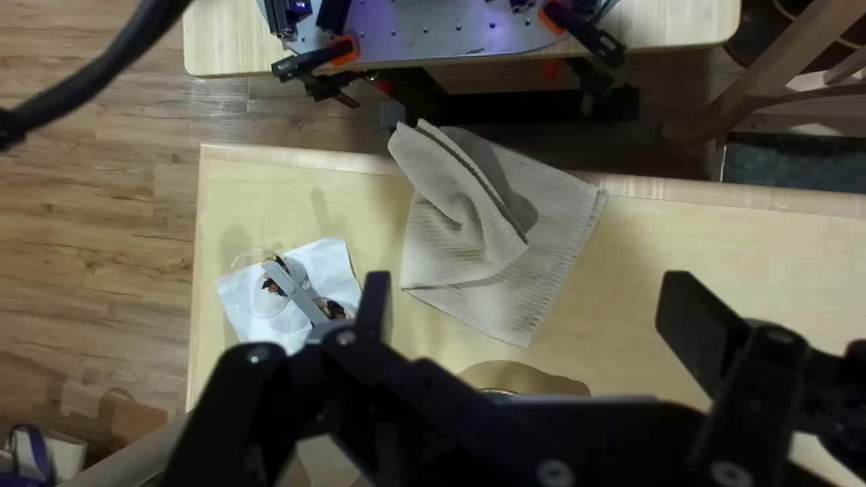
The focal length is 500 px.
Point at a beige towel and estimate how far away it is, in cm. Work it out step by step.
Position in the image: (503, 214)
Edge pixels: (433, 305), (507, 149)
Size in pixels = √((507 - 433)² + (305 - 149)²) = 173 px
Physical size ≈ 21.3 cm
Distance from the camera = focal length · physical size / size in pixels = 500 · 21.3 / 173 = 61.6 cm
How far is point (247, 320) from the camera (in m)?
0.698
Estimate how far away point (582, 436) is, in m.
0.087
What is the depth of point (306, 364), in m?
0.114
